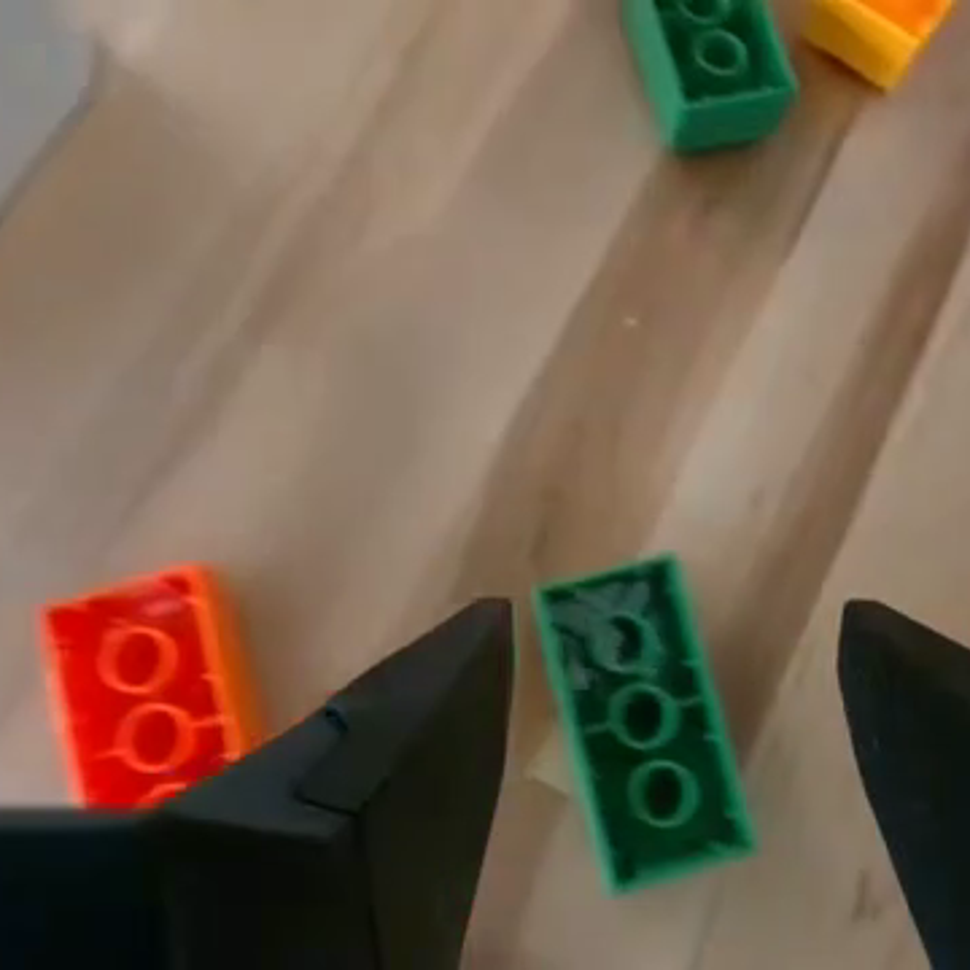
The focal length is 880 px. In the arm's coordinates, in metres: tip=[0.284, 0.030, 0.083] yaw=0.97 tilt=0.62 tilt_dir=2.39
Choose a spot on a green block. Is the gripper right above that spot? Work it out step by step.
Green block: at (639, 715)
Where the gripper would land: (621, 679)
Offset right in the image ≈ 0.005 m
Offset up in the image ≈ -0.007 m
Image right, in the arm's axes = (cos(yaw), sin(yaw)) = (cos(0.97), sin(0.97)) = (0.565, 0.825)
Image up, in the arm's axes = (-sin(yaw), cos(yaw)) = (-0.825, 0.565)
Move = offset right × image right + offset up × image up = 0.005 × (0.565, 0.825) + (-0.007) × (-0.825, 0.565) = (0.009, 0.000) m
Goal = tip + move = (0.284, 0.030) + (0.009, 0.000) = (0.293, 0.030) m
Length of the move = √(0.009² + 0.000²) = 0.009 m
Lined up (within 0.02 m)? 0.009 < 0.02, so yes
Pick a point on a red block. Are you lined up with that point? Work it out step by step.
Red block: at (144, 685)
Where the gripper would land: (621, 679)
Offset right in the image ≈ -0.097 m
Offset up in the image ≈ -0.001 m
Image right, in the arm's axes = (cos(yaw), sin(yaw)) = (cos(0.97), sin(0.97)) = (0.565, 0.825)
Image up, in the arm's axes = (-sin(yaw), cos(yaw)) = (-0.825, 0.565)
Move = offset right × image right + offset up × image up = -0.097 × (0.565, 0.825) + (-0.001) × (-0.825, 0.565) = (-0.054, -0.081) m
Goal = tip + move = (0.284, 0.030) + (-0.054, -0.081) = (0.230, -0.051) m
Length of the move = √((-0.054)² + (-0.081)²) = 0.097 m
Lined up (within 0.02 m)? 0.097 ≥ 0.02, so no
